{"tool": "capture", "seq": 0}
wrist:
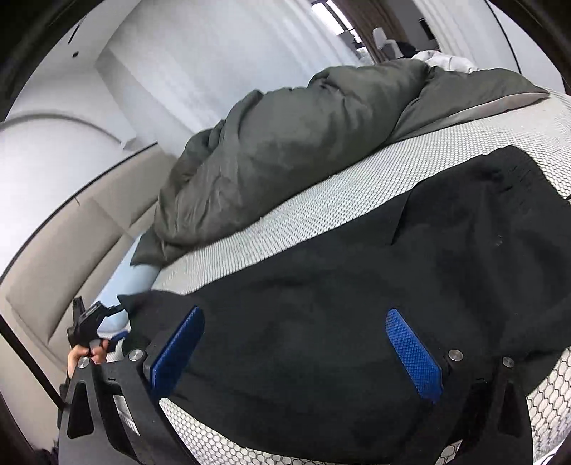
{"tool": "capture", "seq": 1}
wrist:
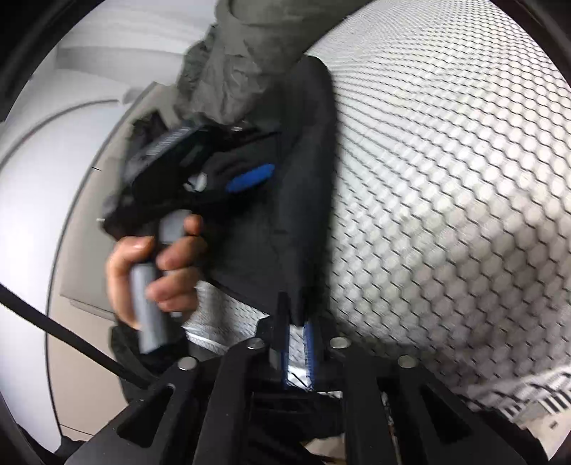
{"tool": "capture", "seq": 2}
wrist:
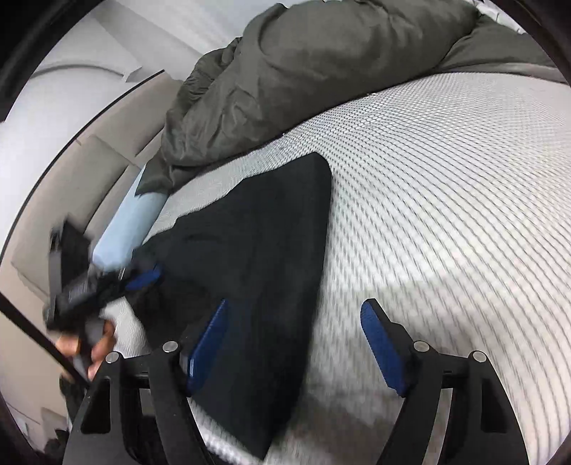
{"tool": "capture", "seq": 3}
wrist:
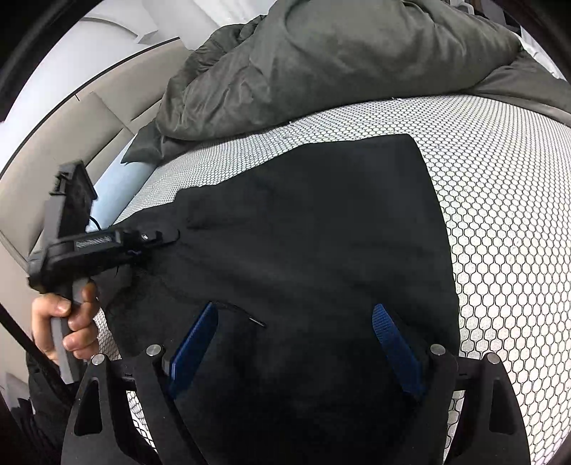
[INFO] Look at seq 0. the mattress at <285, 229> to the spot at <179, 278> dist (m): 0.428
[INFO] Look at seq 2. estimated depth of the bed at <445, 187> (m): 0.169
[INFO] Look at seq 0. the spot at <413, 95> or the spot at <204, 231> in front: spot at <413, 95>
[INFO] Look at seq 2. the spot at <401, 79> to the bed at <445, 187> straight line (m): 0.341
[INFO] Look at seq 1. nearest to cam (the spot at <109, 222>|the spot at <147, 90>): spot at <109, 222>
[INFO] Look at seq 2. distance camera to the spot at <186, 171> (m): 0.752
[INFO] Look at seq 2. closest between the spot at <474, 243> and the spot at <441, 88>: spot at <474, 243>
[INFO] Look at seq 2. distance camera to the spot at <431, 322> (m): 0.118
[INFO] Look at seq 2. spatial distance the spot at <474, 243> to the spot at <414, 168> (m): 0.110
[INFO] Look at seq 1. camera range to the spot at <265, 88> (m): 0.507
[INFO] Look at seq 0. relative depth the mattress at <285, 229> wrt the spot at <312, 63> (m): -0.833
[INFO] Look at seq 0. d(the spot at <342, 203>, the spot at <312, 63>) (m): 1.539
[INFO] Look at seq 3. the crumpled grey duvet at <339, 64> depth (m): 0.315
